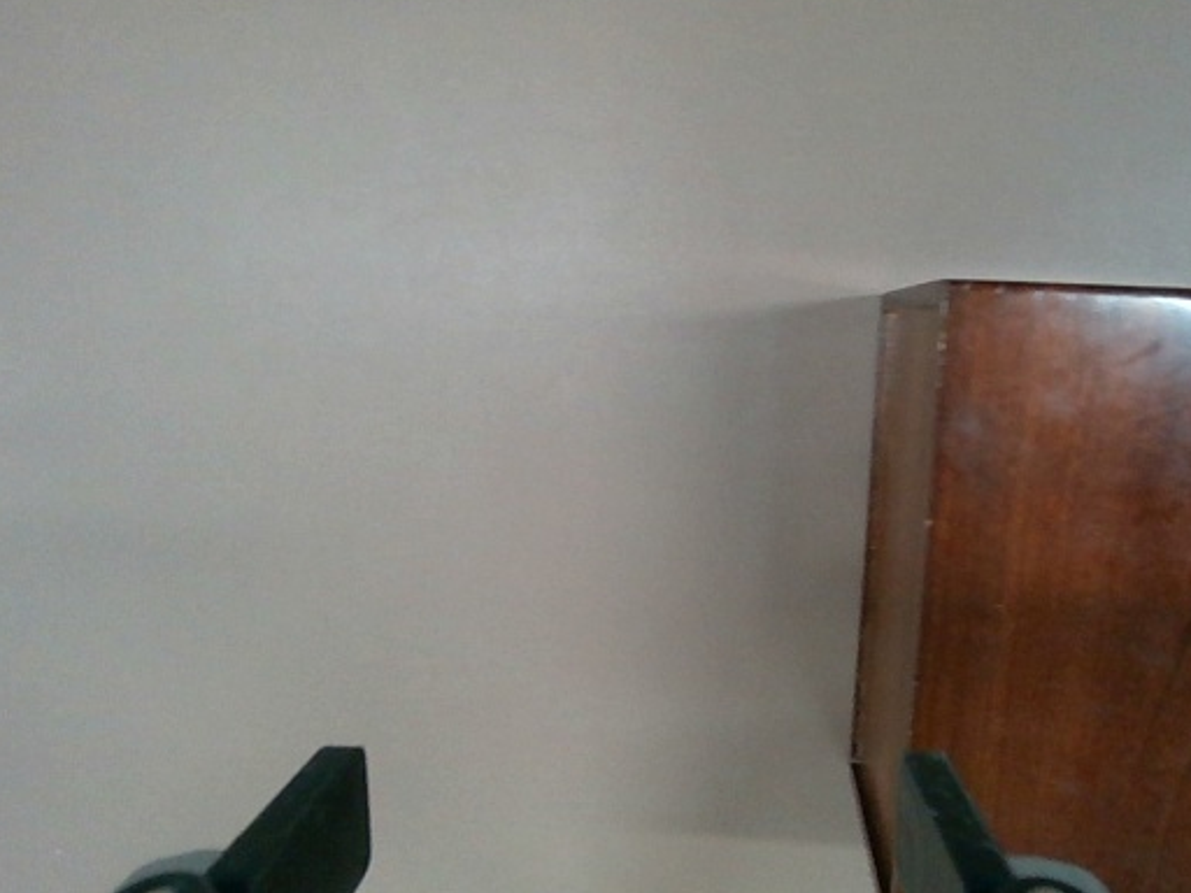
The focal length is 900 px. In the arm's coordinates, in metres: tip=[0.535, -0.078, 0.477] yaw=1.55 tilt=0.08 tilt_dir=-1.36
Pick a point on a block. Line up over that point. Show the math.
Block: at (1143, 582)
Going straight down, the gripper lands at: (727, 473)
Gap right in the image ≈ 0.204 m
Gap up in the image ≈ -0.027 m
Image right, in the arm's axes = (cos(yaw), sin(yaw)) = (cos(1.55), sin(1.55)) = (0.021, 1.000)
Image up, in the arm's axes = (-sin(yaw), cos(yaw)) = (-1.000, 0.021)
Move = gap right · image right + gap up · image up = 0.204 · (0.021, 1.000) + (-0.027) · (-1.000, 0.021) = (0.031, 0.203) m
New position = tip + move = (0.535, -0.078) + (0.031, 0.203) = (0.566, 0.125) m
Length of the move = √(0.031² + 0.203²) = 0.205 m
Lined up already (within 0.02 m)? 0.205 ≥ 0.02, so no
